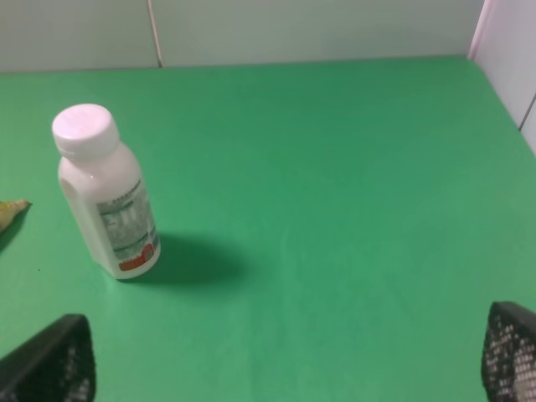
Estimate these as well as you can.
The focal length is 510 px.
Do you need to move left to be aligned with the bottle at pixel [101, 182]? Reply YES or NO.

YES.

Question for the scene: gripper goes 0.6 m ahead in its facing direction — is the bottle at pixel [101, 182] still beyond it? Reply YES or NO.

NO.

